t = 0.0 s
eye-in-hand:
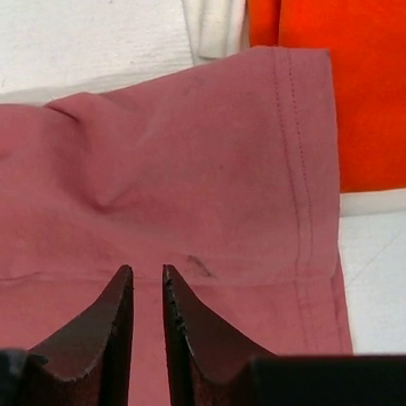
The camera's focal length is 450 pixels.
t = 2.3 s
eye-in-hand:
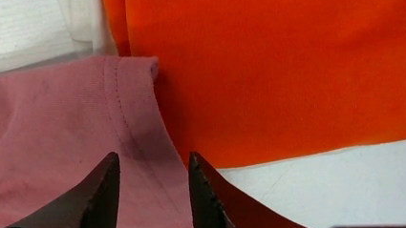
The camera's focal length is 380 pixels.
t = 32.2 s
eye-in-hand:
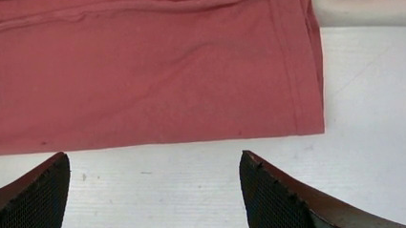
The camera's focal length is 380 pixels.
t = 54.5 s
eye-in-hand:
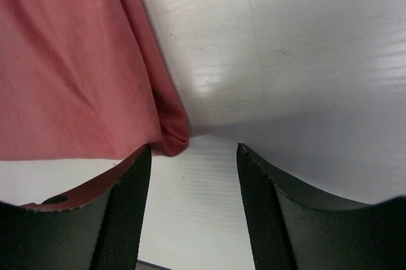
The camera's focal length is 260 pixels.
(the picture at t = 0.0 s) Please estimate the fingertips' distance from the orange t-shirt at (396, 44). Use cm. 14.1
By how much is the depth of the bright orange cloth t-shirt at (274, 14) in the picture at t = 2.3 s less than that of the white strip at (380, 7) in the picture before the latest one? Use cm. 13.5
